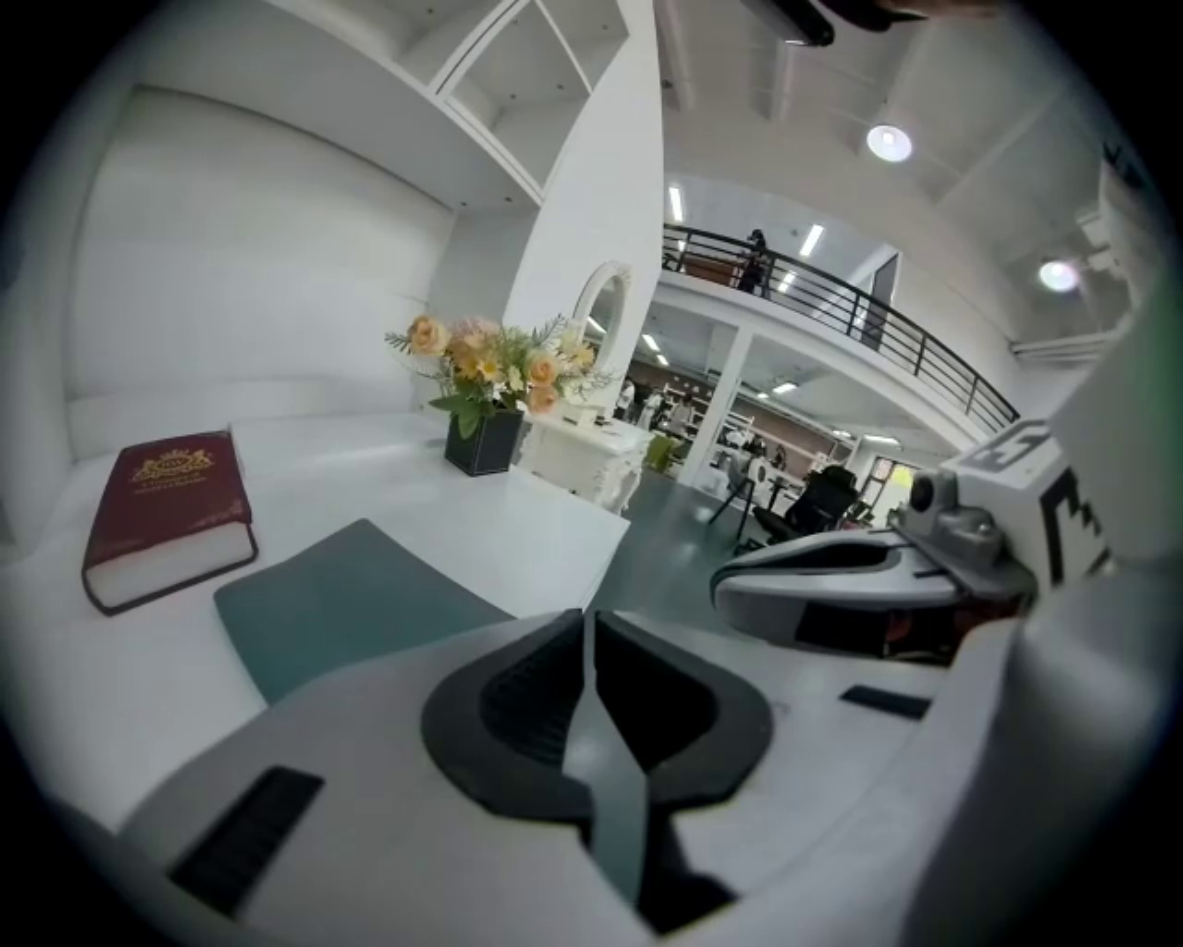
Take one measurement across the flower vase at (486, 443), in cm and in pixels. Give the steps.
Actual size ≈ 12.5 cm
Opposite edges: (447, 447), (516, 440)
Apparent size = √((516 − 447)² + (447 − 440)²) = 69 px
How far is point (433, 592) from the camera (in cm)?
21.5
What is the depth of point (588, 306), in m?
1.159
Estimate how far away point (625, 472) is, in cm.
137.7
